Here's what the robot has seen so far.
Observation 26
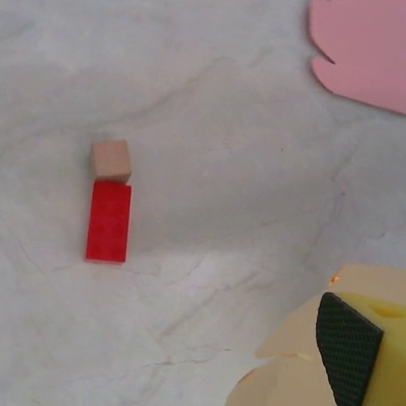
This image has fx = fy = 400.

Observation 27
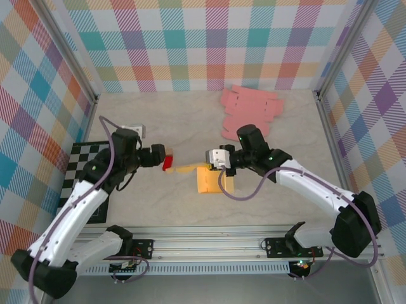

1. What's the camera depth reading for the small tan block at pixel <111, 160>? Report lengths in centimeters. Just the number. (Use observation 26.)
32.4
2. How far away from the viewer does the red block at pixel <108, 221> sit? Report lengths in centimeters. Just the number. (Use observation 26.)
31.6
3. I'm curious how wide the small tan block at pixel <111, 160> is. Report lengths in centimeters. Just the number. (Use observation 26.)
3.2
